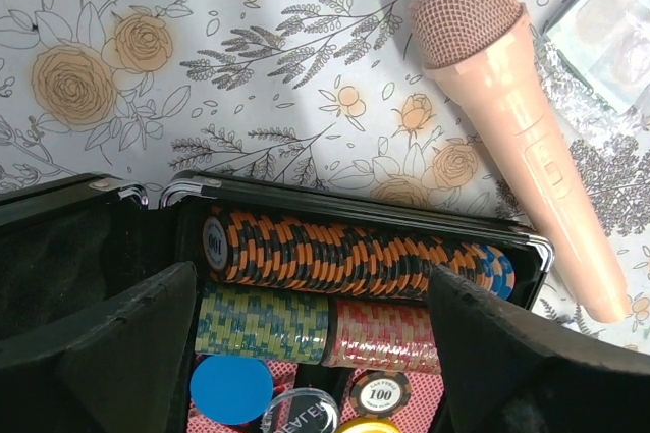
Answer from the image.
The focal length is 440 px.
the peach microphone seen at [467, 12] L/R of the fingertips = right
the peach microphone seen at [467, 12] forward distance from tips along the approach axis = 0.10 metres
